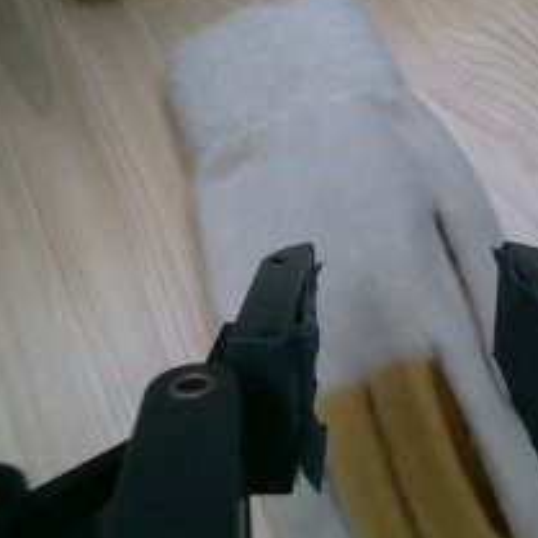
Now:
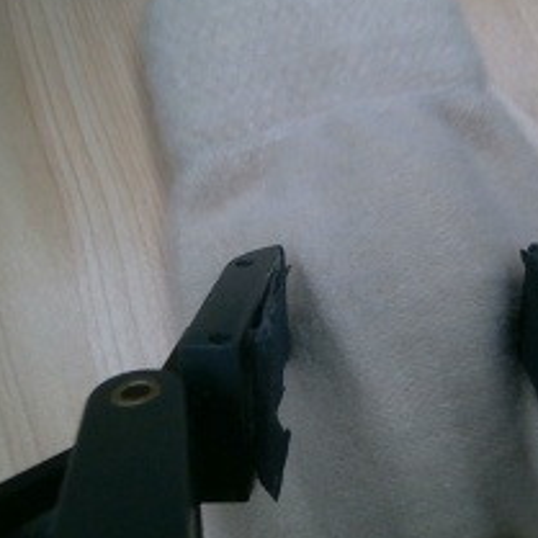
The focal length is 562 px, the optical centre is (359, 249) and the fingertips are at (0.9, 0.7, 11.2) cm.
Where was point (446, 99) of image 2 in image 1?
[373, 91]
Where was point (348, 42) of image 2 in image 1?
[305, 63]
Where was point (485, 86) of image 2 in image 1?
[402, 84]
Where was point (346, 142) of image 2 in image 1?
[308, 124]
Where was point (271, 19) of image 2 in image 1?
[252, 55]
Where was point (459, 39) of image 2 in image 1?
[380, 55]
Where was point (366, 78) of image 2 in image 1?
[319, 84]
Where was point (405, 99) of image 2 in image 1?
[345, 94]
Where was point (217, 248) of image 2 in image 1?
[228, 202]
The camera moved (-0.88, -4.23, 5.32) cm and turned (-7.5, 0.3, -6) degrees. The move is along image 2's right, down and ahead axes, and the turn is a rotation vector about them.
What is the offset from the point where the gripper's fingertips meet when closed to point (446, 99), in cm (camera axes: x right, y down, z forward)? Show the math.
Same point in image 1: (373, 91)
Lens distortion: small
With the camera's turn undone = (373, 91) rotated by (7.5, -0.3, 6) degrees = (392, 11)
Shift in y = 11 − 99 = -88 px
Pixels from centre = 11 − 249 = -238 px
Depth = (focal length × move down − pixels from centre × move ahead) / shift = (562 × (-4.23) − (-238) × 5.32) / (-88) = (-2377.26 − (-1266.16)) / (-88) = -1111.1 / (-88) = 12.6 cm
Right of the camera = (x − centre x) × depth / focal length = (446 − 359) × 12.6 / 562 = 2.0 cm
Down from the camera = (y − centre y) × depth / focal length = (99 − 249) × 12.6 / 562 = -3.4 cm
From the fingertips = (right, down, depth) − fingertips = (2.0, -3.4, 12.6) − (0.9, 0.7, 11.2) = (1.1, -4.1, 1.4) cm
Would the fingertips close on that exact spot? no
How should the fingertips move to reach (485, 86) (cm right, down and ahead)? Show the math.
Same point in image 1: (402, 84)
Lens distortion: small
With the camera's turn undone = (402, 84) rotated by (7.5, -0.3, 6) degrees = (423, 6)
Shift in y = 6 − 86 = -80 px
Pixels from centre = 6 − 249 = -243 px
Depth = (focal length × move down − pixels from centre × move ahead) / shift = (562 × (-4.23) − (-243) × 5.32) / (-80) = (-2377.26 − (-1292.76)) / (-80) = -1084.5 / (-80) = 13.6 cm
Right of the camera = (x − centre x) × depth / focal length = (485 − 359) × 13.6 / 562 = 3.0 cm
Down from the camera = (y − centre y) × depth / focal length = (86 − 249) × 13.6 / 562 = -3.9 cm
From the fingertips = (right, down, depth) − fingertips = (3.0, -3.9, 13.6) − (0.9, 0.7, 11.2) = (2.1, -4.6, 2.4) cm
Would the fingertips close on that exact spot? no
